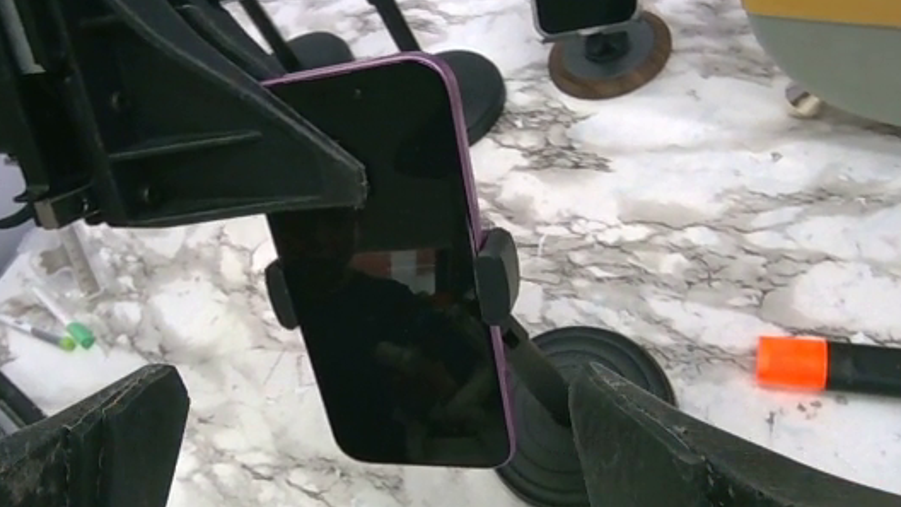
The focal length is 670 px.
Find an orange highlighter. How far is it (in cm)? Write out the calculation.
Pixel: (806, 364)
Opposite edges: (847, 391), (851, 343)
Size in pixels = √((851 − 847)² + (391 − 343)²) = 48 px
Actual size ≈ 2.5 cm
Depth = focal length × actual size ÷ size in pixels = 670 × 2.5 ÷ 48 = 34.9 cm
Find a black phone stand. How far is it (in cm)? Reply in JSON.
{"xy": [483, 93], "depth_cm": 54.3}
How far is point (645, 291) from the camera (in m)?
0.421
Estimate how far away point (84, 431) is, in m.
0.103
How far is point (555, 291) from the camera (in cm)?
44.6
